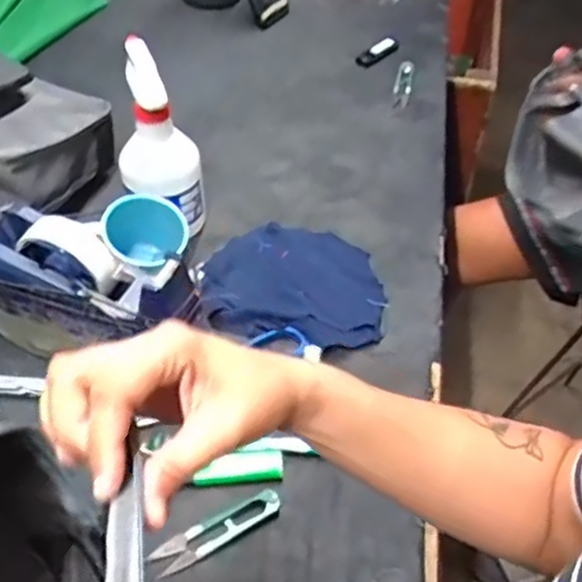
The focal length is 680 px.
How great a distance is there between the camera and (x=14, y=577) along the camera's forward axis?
445 millimetres

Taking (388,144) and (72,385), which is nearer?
(72,385)

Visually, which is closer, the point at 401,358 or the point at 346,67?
the point at 401,358

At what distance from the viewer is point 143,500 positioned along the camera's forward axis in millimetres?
288

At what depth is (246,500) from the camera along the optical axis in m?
0.517

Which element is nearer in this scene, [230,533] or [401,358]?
[230,533]

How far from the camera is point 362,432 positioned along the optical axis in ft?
1.203

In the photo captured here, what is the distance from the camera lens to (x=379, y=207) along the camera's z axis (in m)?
0.761

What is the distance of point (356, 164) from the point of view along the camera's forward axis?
818 mm

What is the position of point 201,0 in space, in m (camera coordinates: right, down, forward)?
(-0.142, -0.460, 1.071)

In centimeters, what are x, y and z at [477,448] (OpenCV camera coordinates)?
(10.6, 9.0, 38.5)

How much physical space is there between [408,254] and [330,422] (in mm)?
371

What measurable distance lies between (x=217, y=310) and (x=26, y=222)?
18.3 centimetres

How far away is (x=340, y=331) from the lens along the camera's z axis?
0.621 metres

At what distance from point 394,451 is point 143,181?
0.405m

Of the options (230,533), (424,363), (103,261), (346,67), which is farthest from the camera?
(346,67)

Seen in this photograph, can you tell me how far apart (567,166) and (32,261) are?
0.589m

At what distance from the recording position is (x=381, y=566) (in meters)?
0.488

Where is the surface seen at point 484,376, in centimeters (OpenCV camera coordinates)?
(50.8, 22.4, 177.9)

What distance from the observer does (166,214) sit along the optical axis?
629 mm

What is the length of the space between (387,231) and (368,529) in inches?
13.11

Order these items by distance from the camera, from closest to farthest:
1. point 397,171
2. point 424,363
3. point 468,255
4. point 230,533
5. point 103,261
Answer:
point 230,533, point 103,261, point 424,363, point 397,171, point 468,255

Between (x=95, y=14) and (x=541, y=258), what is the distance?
81.3cm
